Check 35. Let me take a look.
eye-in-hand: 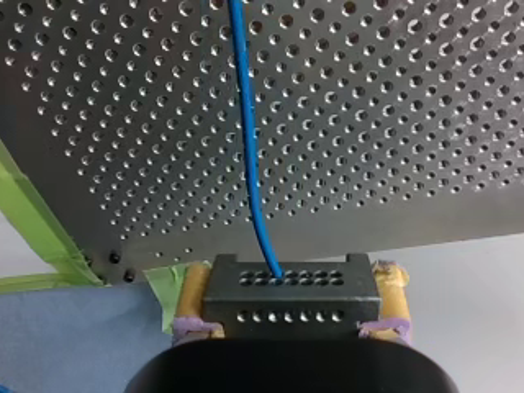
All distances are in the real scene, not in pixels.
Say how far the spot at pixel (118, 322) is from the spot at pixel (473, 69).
45 cm.
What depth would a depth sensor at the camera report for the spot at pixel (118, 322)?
57 cm.
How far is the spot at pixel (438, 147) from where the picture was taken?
38 cm.
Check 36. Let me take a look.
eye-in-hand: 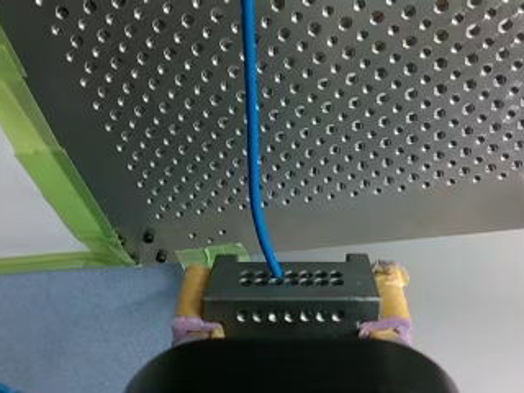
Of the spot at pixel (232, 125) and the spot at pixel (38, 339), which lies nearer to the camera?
The spot at pixel (232, 125).
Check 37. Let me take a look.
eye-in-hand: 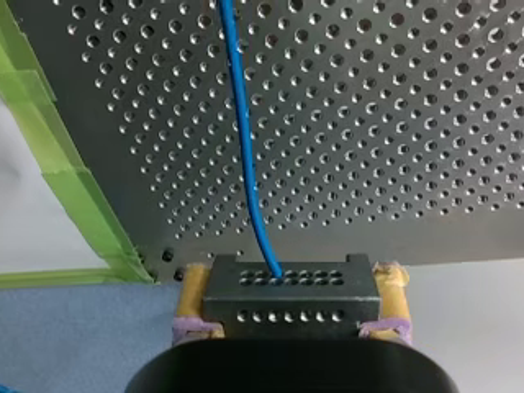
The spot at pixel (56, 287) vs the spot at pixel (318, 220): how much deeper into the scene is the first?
12 cm.
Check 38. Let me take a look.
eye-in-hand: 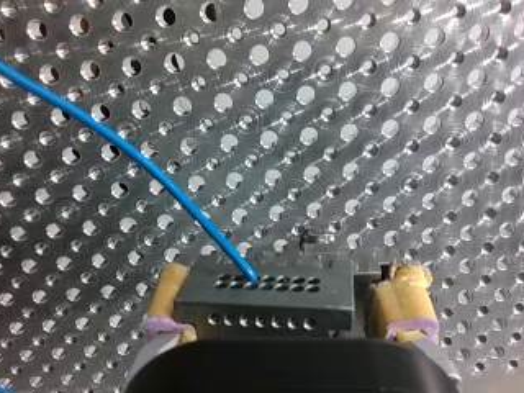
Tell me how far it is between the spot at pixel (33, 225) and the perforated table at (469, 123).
23 cm.
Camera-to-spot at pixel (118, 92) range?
24 cm.
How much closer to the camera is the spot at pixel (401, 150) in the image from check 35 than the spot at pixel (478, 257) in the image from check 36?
9 cm.
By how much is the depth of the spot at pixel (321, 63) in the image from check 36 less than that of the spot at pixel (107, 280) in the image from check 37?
20 cm.
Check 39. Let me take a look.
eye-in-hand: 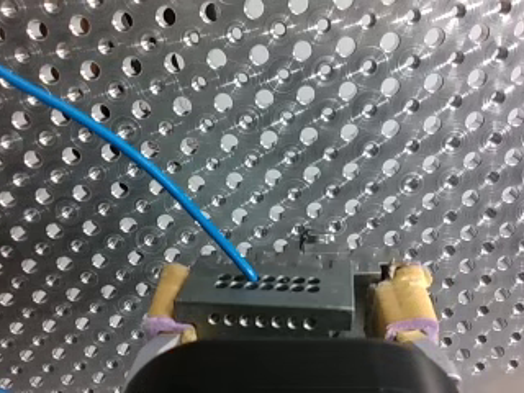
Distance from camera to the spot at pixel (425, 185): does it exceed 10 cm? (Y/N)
Y.
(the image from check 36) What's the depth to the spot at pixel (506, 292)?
51 cm.
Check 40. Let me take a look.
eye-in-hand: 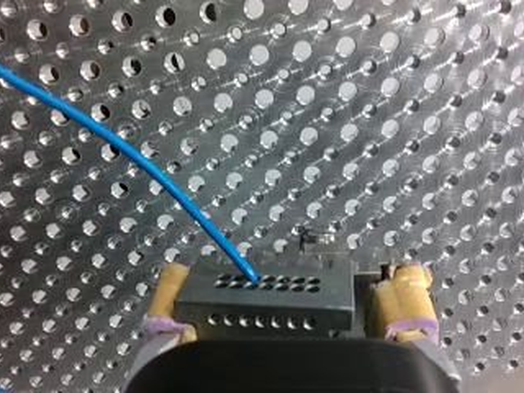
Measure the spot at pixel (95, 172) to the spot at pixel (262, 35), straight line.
11 cm.
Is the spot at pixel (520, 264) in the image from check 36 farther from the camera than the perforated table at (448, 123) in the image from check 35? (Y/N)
Y.
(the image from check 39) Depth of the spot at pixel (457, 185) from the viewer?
25 cm.
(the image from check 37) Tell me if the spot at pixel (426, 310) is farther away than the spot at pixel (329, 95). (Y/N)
Y.
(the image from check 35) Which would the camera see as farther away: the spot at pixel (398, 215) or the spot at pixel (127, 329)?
The spot at pixel (127, 329).
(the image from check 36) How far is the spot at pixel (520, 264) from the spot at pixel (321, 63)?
30 cm.
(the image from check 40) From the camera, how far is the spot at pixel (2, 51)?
24 cm.
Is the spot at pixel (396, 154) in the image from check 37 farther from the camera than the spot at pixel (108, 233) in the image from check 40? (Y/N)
Y.
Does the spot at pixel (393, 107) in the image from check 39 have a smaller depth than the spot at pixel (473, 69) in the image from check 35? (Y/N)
Y.
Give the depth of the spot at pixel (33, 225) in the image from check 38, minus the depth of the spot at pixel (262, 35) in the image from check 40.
4 cm.
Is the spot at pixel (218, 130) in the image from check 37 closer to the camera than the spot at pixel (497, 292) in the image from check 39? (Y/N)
N.
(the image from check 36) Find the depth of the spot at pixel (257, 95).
36 cm.
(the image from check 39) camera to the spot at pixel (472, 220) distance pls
26 cm.
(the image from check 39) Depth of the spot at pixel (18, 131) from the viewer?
25 cm.
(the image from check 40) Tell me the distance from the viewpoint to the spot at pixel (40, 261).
28 cm.
